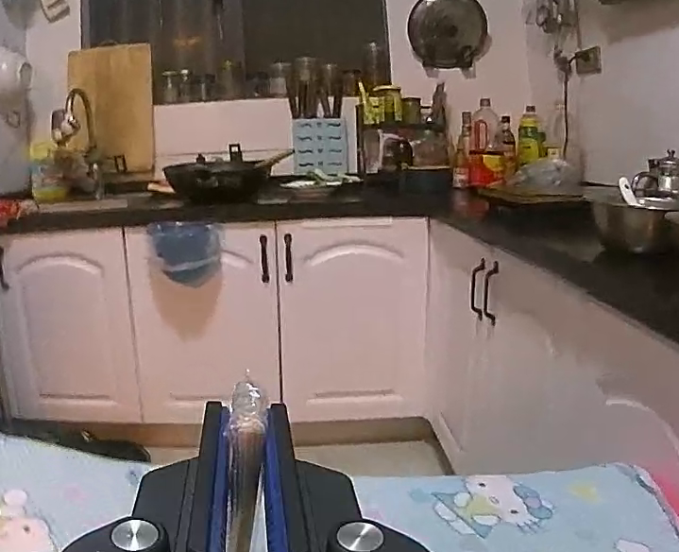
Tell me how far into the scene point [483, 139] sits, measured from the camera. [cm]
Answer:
171.3
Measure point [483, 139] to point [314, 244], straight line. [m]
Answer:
0.647
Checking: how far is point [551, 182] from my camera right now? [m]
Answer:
1.555
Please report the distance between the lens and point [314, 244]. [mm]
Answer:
1506
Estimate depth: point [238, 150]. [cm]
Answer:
192.3
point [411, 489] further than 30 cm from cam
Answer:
yes
